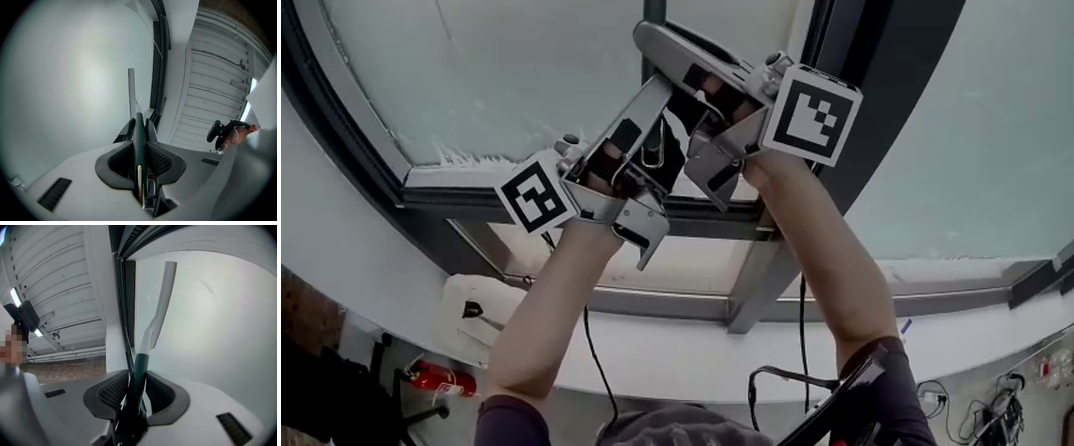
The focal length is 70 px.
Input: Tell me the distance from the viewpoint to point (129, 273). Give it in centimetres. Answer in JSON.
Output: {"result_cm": 31.4}
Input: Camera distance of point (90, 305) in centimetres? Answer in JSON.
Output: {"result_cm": 123.7}
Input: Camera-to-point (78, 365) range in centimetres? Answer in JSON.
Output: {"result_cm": 166.9}
